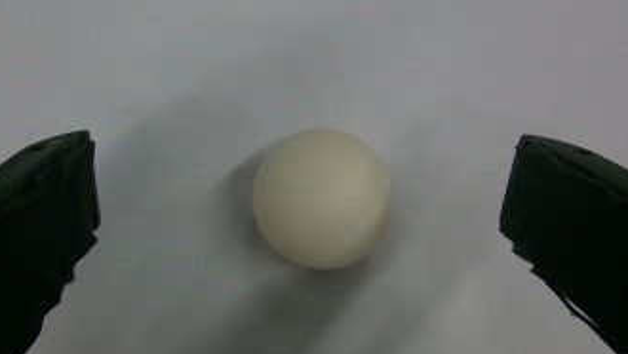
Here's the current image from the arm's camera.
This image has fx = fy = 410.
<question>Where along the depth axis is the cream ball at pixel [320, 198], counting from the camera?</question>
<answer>It's about 10.6 centimetres away.</answer>
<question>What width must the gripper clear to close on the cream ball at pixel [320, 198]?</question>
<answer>Probably around 3.8 centimetres.</answer>
